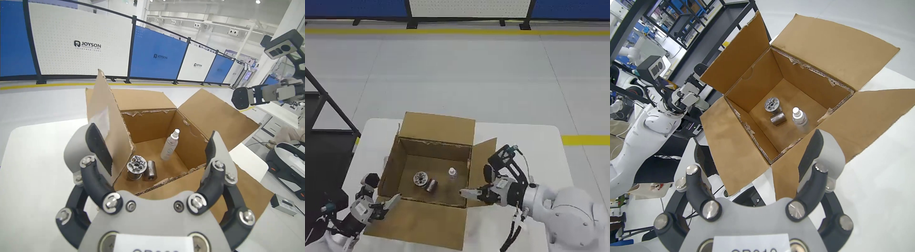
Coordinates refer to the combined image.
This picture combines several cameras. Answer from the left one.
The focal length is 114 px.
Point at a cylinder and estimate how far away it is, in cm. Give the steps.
Position in the image: (149, 171)
Edge pixels: (149, 160), (149, 180)
Span in pixels = 180 − 160 = 20 px
True span ≈ 6.1 cm
Distance from the camera = focal length × true span / span in pixels = 114 × 6.1 / 20 = 34.8 cm
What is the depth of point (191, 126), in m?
0.380
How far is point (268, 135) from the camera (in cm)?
218.1
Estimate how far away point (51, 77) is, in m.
1.755
